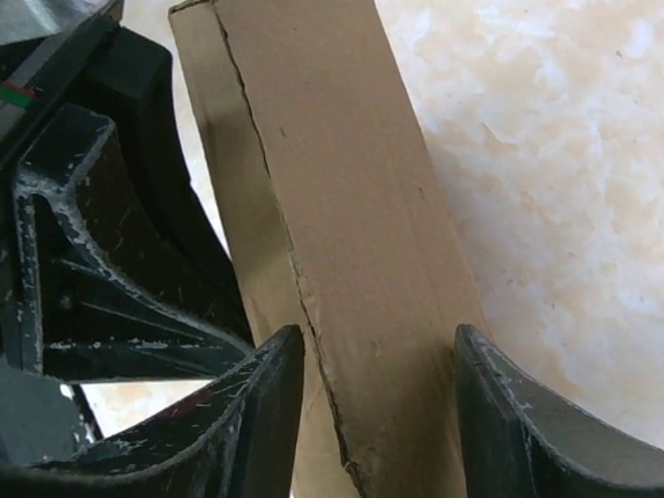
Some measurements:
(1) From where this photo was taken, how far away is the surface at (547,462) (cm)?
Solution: 7
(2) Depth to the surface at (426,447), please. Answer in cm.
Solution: 14
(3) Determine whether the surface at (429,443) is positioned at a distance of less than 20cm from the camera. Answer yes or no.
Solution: Yes.
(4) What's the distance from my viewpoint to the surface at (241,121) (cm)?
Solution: 19
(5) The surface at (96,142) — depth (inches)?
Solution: 5
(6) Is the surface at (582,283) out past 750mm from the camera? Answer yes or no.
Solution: No.
